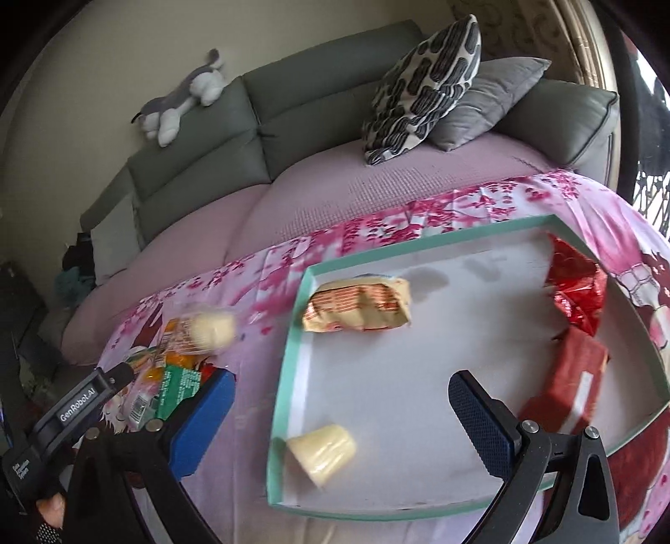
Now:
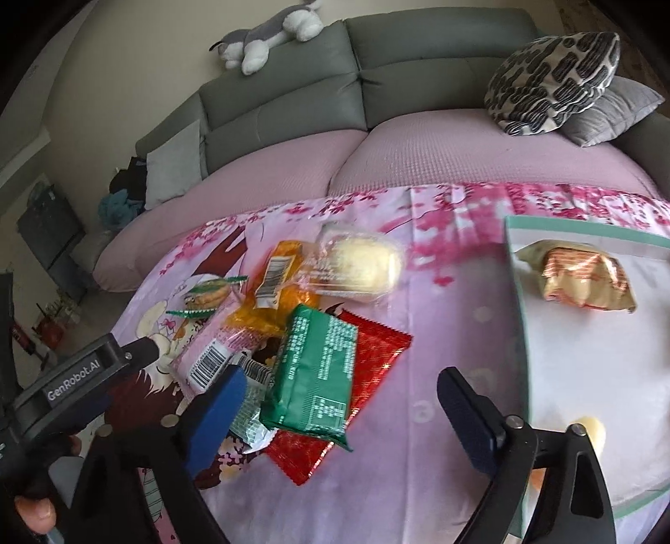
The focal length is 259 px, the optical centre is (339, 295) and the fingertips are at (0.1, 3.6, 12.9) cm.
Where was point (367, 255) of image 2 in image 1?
[200, 327]
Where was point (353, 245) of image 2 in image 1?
[193, 321]
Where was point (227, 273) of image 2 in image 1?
[150, 344]
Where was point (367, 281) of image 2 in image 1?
[207, 343]
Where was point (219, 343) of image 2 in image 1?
[142, 393]
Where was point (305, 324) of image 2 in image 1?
[169, 375]
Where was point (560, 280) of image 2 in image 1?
[324, 317]
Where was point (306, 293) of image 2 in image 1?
[180, 355]
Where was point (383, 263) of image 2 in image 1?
[213, 330]
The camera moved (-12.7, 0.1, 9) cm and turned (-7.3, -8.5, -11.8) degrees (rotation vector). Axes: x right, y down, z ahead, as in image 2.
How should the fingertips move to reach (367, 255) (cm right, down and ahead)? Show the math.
In image 1: (200, 327)
Lens distortion: too large to triangulate
Depth by eye ~ 17.9 cm
Right of the camera = (x - centre x) * depth / focal length = (367 - 339) * 17.9 / 259 = 1.9 cm
Down from the camera = (y - centre y) * depth / focal length = (255 - 295) * 17.9 / 259 = -2.8 cm
From the fingertips = (right, down, depth) - fingertips = (1.9, -2.8, 17.9) - (0.1, 3.6, 12.9) = (1.8, -6.4, 5.0) cm
Would closing now pinch that exact spot? no
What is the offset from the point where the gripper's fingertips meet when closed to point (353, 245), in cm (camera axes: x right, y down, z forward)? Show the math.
In image 1: (193, 321)
Lens distortion: too large to triangulate
Depth by eye ~ 18.3 cm
Right of the camera = (x - centre x) * depth / focal length = (353 - 339) * 18.3 / 259 = 1.0 cm
Down from the camera = (y - centre y) * depth / focal length = (245 - 295) * 18.3 / 259 = -3.5 cm
From the fingertips = (right, down, depth) - fingertips = (1.0, -3.5, 18.3) - (0.1, 3.6, 12.9) = (0.9, -7.1, 5.4) cm
Would closing now pinch that exact spot? no
